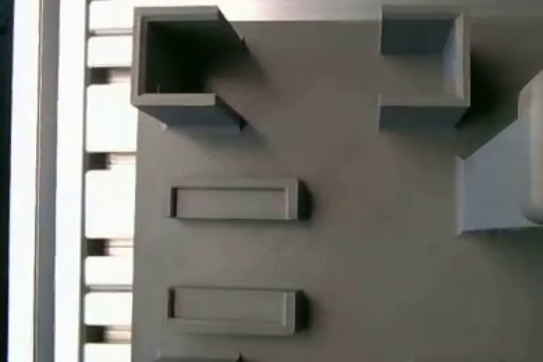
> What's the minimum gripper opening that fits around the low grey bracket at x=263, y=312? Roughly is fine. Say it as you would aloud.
Nineteen millimetres.
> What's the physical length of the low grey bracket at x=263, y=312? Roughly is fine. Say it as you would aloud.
Fifty-four millimetres.
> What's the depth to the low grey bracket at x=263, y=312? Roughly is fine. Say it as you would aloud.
Two hundred twenty-nine millimetres.
